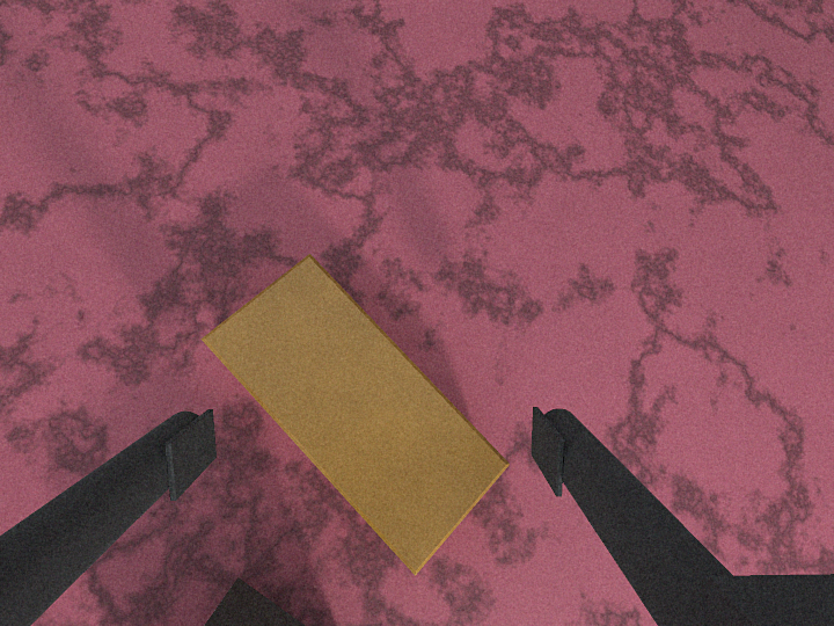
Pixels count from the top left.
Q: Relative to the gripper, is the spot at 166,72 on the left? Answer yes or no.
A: yes
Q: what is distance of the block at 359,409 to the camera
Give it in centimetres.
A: 12.3
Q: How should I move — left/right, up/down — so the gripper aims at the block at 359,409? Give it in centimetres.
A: 0.5 to the left; 0.4 up
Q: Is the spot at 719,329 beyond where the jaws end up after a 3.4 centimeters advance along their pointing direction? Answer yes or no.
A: yes
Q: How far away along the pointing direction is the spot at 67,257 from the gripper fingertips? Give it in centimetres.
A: 3.8
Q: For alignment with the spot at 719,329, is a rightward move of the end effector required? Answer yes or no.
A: yes
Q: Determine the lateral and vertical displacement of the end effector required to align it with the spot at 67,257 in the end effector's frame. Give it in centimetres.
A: 11.0 to the left; 4.8 up
